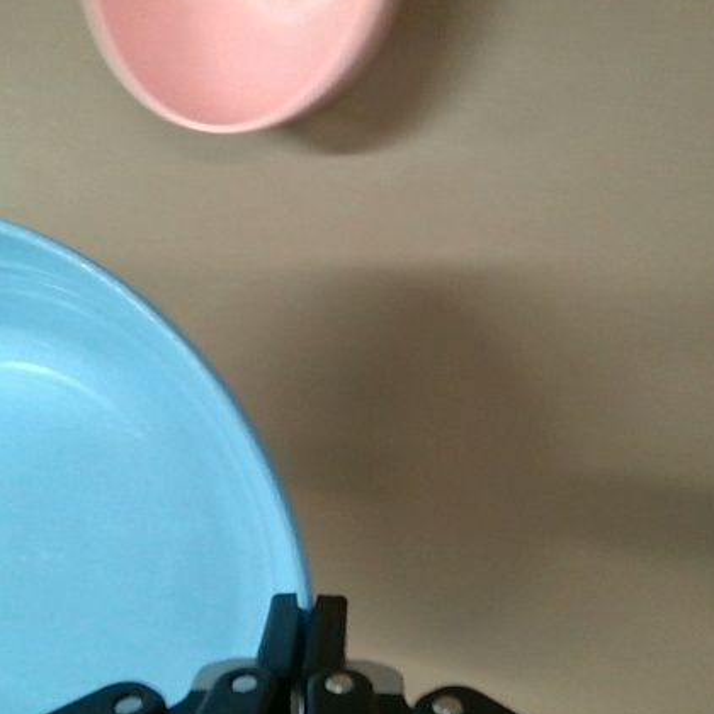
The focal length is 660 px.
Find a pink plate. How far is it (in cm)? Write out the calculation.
Pixel: (221, 58)
Endpoints: (106, 59), (368, 59)
Apparent size = 368 - 106 = 262 px
Real size: about 10.7 cm
Depth = focal length * real size / apparent size = 660 * 10.7 / 262 = 27.0 cm
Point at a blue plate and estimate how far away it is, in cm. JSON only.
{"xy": [48, 512], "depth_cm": 20.5}
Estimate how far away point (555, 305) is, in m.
0.277
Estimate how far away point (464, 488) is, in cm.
31.8
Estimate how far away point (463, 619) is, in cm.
33.8
